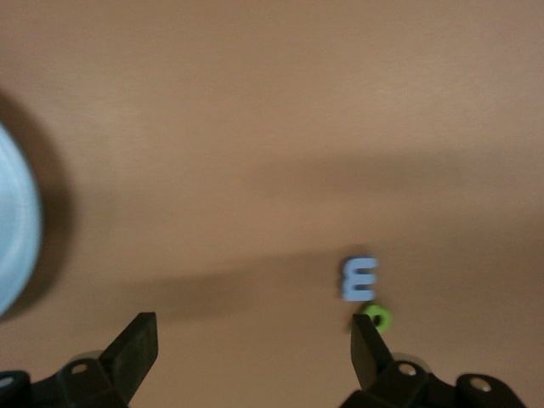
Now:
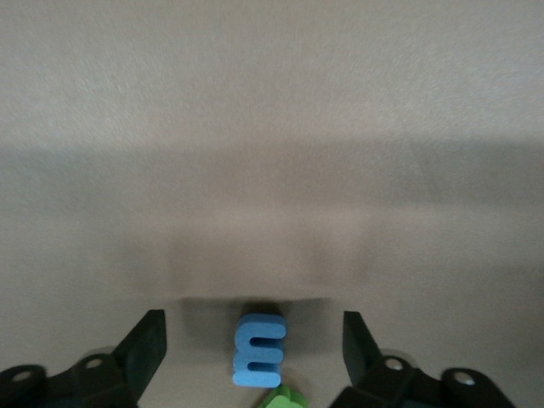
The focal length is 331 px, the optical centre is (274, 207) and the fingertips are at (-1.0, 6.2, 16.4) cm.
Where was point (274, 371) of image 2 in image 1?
[369, 289]
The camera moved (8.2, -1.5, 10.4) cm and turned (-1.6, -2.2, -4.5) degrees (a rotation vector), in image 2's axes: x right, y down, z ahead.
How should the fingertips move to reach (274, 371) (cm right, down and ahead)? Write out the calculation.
Same point in image 1: (369, 289)
Lens distortion: small
Corrected for the turn = (369, 289) rotated by (1.6, 2.2, 4.5) degrees = (376, 288)
Disparity in x = 376 - 274 = 102 px
Pixels from centre = 376 - 274 = 102 px
Depth = (focal length · move right - pixels from centre · move ahead) / disparity = (331 · 8.2 - 102 · 10.4) / 102 = (2714.2 - 1060.8) / 102 = 1653.4 / 102 = 16.2 cm
Right of the camera = (x - centre x) · depth / focal length = (274 - 274) · 16.2 / 331 = 0.0 cm
Down from the camera = (y - centre y) · depth / focal length = (371 - 207) · 16.2 / 331 = 8.0 cm
From the fingertips = (right, down, depth) - fingertips = (0.0, 8.0, 16.2) - (-1.0, 6.2, 16.4) = (1.0, 1.8, -0.2) cm
Would closing now pinch that exact spot? no
